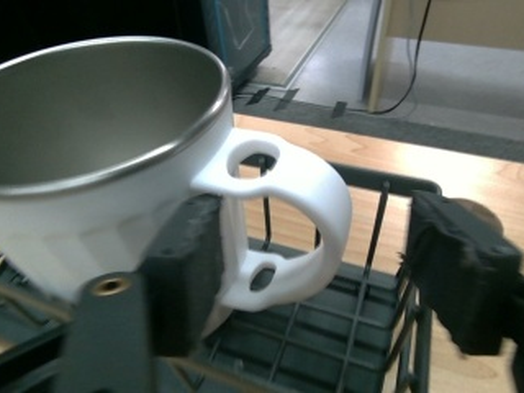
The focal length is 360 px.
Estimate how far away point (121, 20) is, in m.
1.200
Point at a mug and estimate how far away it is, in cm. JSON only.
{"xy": [90, 135], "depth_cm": 14.9}
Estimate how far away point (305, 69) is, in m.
1.965
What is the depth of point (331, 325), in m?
0.172
